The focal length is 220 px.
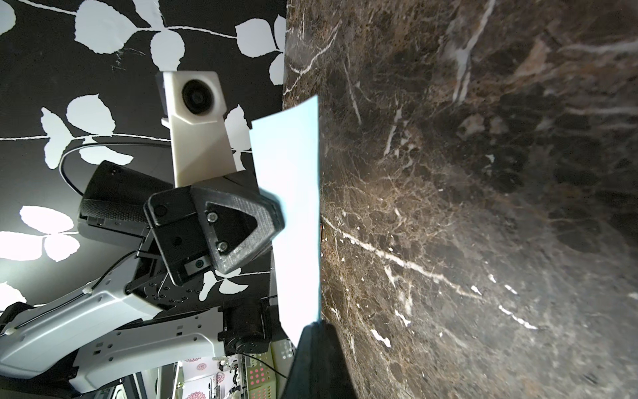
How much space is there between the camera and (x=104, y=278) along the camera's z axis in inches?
10.34

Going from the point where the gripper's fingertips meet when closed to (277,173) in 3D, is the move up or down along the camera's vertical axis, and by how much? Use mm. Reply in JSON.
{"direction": "up", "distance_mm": 66}

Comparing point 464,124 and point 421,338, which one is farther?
point 421,338

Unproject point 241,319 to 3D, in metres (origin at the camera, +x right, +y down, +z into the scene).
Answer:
(-0.139, 0.198, 0.416)

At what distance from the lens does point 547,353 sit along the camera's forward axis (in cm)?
10.9

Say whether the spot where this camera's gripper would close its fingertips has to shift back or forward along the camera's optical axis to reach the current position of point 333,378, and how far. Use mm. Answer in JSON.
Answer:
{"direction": "back", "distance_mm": 31}

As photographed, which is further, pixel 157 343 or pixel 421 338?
pixel 157 343

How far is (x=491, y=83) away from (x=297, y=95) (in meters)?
0.366

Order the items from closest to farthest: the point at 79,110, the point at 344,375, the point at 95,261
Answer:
1. the point at 344,375
2. the point at 79,110
3. the point at 95,261

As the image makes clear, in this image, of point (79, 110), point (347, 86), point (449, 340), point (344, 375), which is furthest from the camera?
point (79, 110)

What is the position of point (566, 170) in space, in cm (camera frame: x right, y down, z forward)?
(11.3, -1.5, 10.1)

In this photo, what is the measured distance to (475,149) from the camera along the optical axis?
0.136m

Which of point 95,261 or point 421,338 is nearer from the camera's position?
point 421,338

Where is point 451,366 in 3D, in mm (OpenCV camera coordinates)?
(95, 105, 156)

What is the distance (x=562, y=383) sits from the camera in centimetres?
10.4

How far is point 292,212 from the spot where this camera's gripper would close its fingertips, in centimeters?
5.2

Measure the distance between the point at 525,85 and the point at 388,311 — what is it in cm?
18.7

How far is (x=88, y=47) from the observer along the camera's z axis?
1.438 feet

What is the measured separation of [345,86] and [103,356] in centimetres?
48.1

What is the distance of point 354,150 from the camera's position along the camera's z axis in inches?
10.23

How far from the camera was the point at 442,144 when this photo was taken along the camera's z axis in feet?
0.514

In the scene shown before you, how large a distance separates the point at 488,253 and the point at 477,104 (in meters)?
0.083

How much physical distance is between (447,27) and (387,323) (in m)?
0.229

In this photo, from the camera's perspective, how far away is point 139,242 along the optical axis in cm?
20.6

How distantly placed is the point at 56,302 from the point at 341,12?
487 mm

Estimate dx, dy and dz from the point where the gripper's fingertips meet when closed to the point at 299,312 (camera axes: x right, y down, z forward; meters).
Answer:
(-0.010, 0.005, 0.029)

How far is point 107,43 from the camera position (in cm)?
44.6
